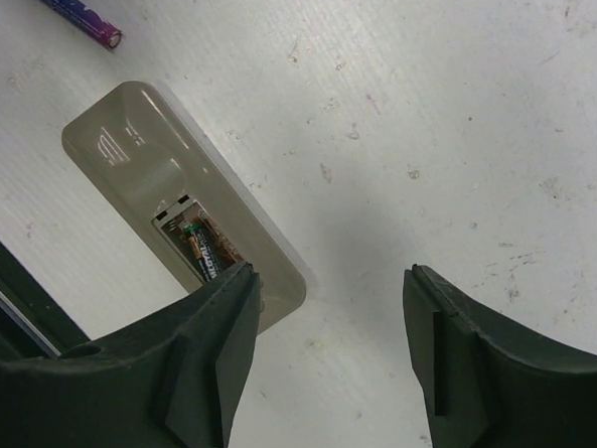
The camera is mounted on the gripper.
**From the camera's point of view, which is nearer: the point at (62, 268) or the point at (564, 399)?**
The point at (564, 399).

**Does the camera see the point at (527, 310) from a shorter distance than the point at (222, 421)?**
No.

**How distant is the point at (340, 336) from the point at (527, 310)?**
Approximately 0.107m.

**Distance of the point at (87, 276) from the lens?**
Approximately 0.237m.

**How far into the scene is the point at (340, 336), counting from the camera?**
Approximately 0.245m.

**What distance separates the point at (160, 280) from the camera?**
Approximately 0.237m.

